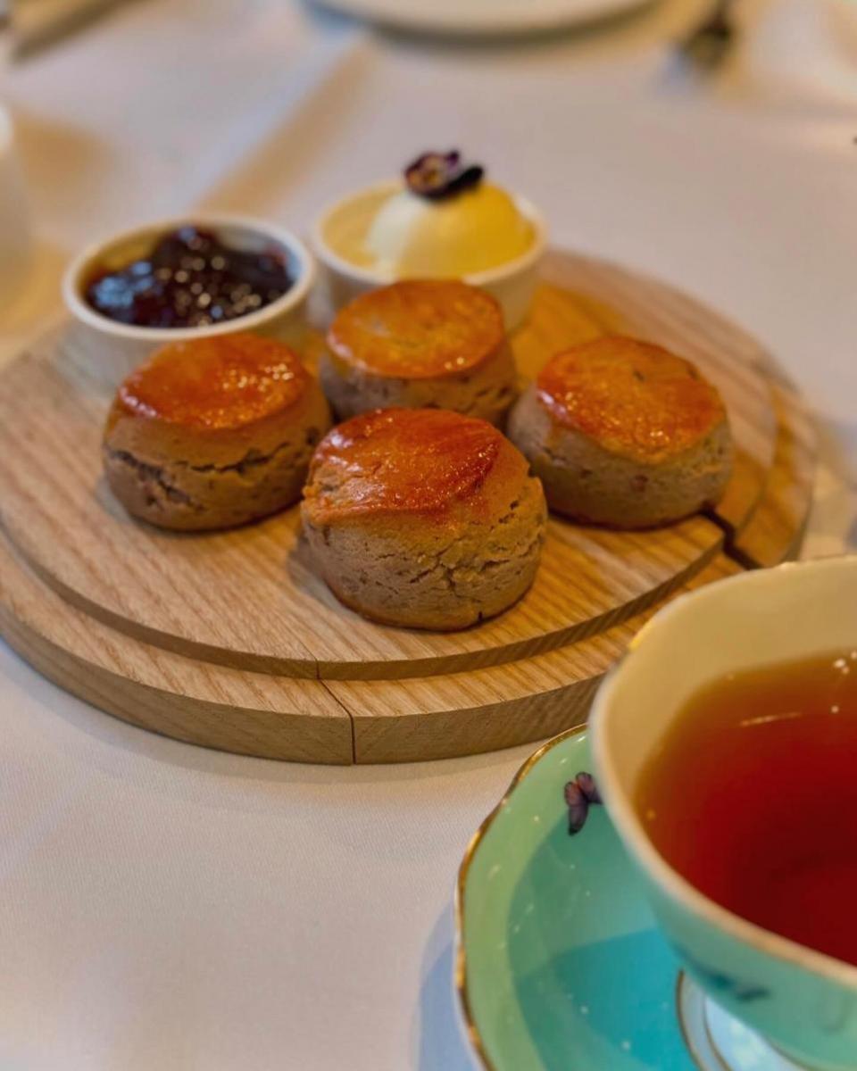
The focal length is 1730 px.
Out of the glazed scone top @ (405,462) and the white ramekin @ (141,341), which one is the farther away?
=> The white ramekin, I'd say.
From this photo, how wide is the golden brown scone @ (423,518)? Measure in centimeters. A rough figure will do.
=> Close to 6 cm.
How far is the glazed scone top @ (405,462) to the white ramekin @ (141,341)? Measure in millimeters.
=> It comes to 103 mm.
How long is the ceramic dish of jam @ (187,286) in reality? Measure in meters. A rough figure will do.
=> around 0.07 m
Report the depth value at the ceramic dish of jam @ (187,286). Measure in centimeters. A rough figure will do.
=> About 48 cm from the camera.
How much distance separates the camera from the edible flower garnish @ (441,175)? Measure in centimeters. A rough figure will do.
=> That's 49 cm.
